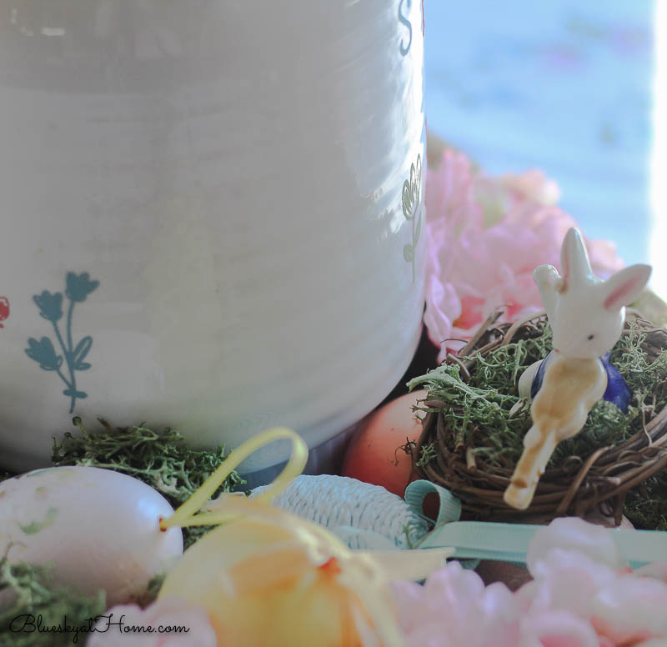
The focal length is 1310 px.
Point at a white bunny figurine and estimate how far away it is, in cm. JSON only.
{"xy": [569, 356], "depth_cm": 30.8}
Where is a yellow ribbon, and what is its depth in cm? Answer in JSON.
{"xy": [228, 467], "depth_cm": 30.9}
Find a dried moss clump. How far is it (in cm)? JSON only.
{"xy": [147, 462], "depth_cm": 34.6}
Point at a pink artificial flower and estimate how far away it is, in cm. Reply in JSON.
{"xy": [491, 246], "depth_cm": 44.0}
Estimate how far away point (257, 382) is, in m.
0.351
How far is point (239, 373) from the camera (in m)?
0.347
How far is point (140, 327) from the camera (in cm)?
33.3
